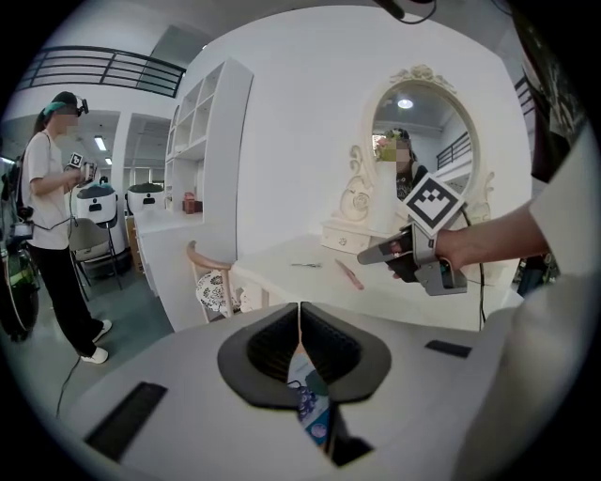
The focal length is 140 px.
| the spot at pixel (241, 271)/the spot at pixel (223, 164) farther from lens | the spot at pixel (223, 164) |
| the spot at pixel (386, 186)/the spot at pixel (298, 186) farther from lens | the spot at pixel (298, 186) |
| the spot at pixel (173, 276)/the spot at pixel (306, 263) farther from lens | the spot at pixel (173, 276) |
| the spot at pixel (260, 338) distance from lens | 6.6 cm |
| the spot at pixel (386, 186) to the spot at pixel (241, 271) dist | 50.5 cm |
